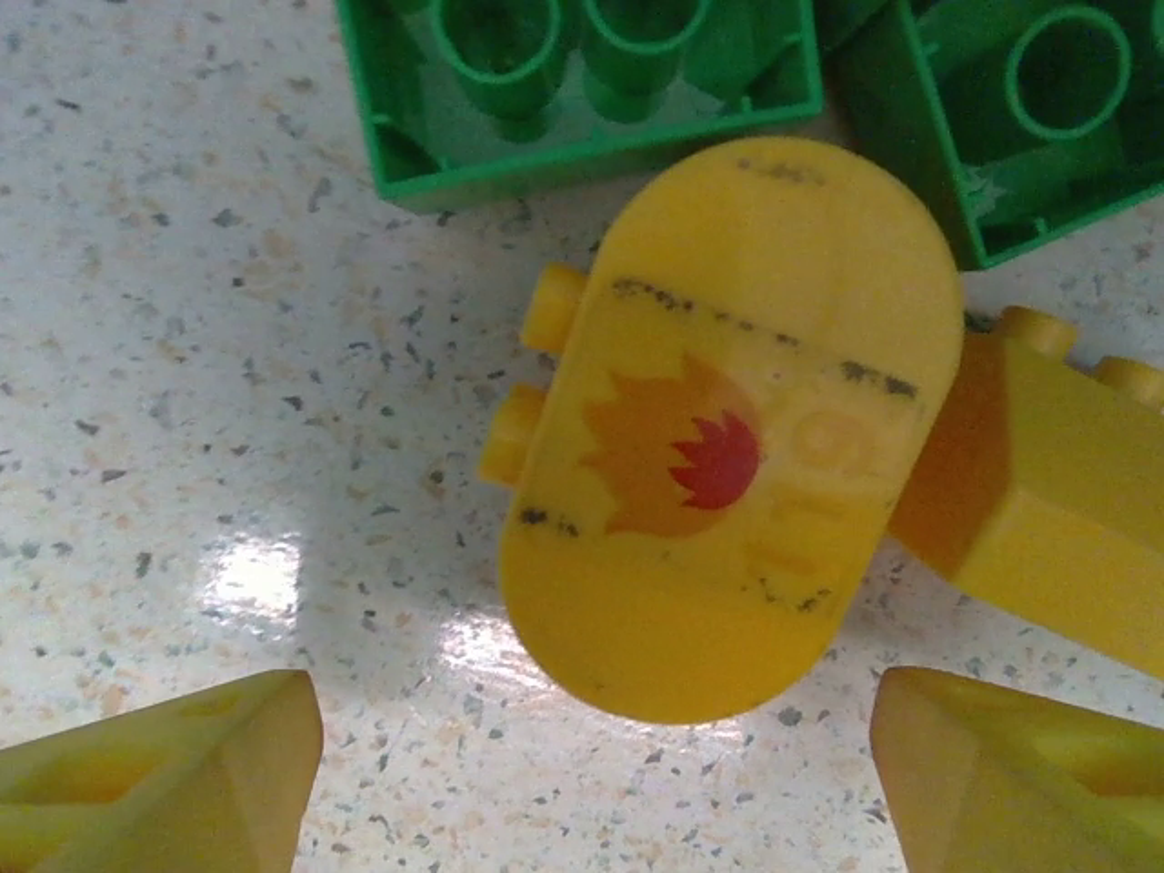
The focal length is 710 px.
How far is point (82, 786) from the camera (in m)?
0.071
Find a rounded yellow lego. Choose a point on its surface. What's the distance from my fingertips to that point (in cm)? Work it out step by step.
Where the fingertips would meet: pixel (595, 708), depth ≈ 9.3 cm
Rounded yellow lego: pixel (757, 337), depth ≈ 7.0 cm
Forward = object depth − fingertip depth = 7.0 − 9.3 = -2.3 cm
Right of the fingertips ≈ 1.6 cm
Down from the fingertips ≈ -4.5 cm
Total distance = √(forward² + right² + down²) = √((-2.3)² + 1.6² + (-4.5)²) = 5.3 cm
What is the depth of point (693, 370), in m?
0.070
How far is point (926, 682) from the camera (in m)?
0.083
